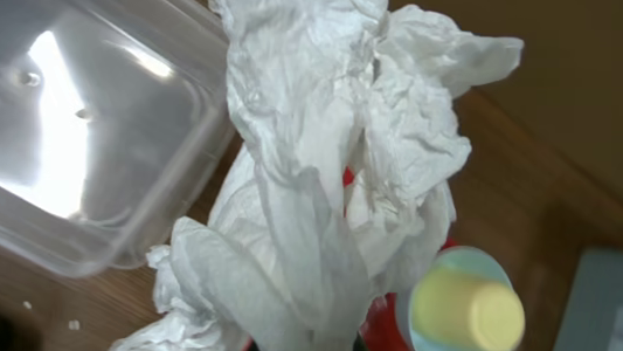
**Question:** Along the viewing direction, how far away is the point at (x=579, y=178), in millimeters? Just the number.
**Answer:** 482

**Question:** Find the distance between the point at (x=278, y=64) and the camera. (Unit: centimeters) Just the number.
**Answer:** 10.4

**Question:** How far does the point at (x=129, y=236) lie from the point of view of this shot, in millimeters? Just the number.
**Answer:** 312

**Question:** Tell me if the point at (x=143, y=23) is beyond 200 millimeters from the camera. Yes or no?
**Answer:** yes

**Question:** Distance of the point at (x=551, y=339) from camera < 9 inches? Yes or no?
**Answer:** no

